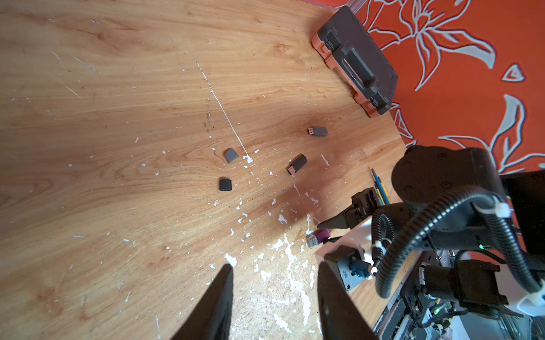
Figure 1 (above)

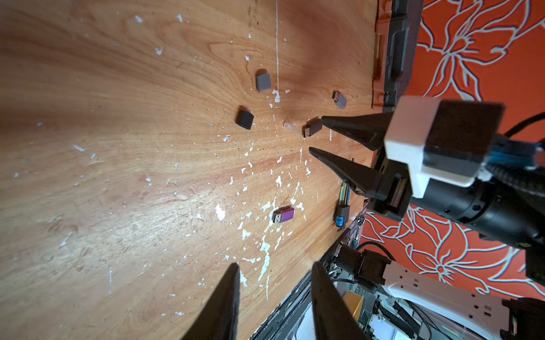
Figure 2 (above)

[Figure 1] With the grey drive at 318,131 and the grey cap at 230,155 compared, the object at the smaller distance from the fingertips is the grey cap.
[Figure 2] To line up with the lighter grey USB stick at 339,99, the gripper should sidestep right.
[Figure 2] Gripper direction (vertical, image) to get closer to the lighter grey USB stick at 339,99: up.
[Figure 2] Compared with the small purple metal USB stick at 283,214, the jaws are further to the left in the image.
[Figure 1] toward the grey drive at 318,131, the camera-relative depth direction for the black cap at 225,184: farther
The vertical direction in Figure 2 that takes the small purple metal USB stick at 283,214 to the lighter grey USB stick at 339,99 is up.
